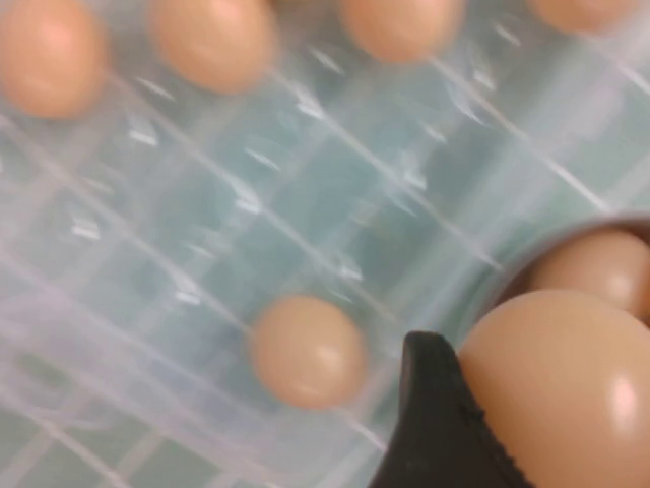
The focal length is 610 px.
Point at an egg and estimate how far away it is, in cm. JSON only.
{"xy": [321, 361], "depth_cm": 10.0}
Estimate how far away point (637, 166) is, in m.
0.245
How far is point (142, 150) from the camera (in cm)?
26.1
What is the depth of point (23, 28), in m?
0.221
